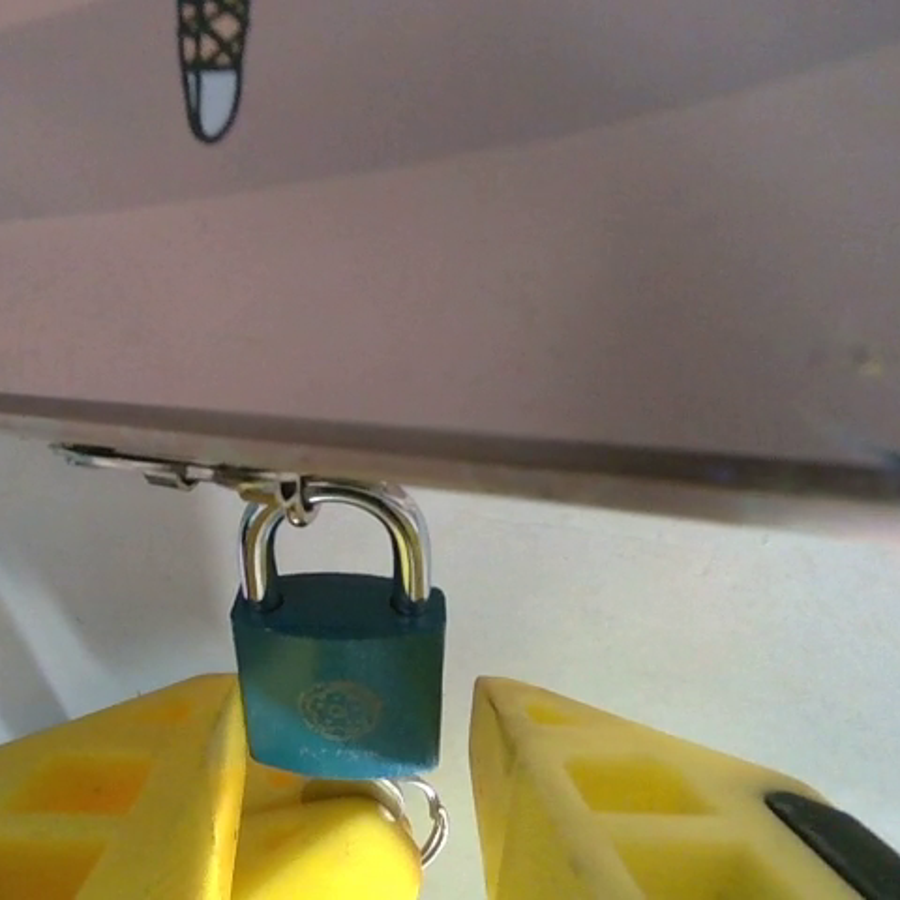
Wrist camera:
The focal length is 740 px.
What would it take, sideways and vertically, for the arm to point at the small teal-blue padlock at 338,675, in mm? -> Left: 3 millimetres; up: 10 millimetres
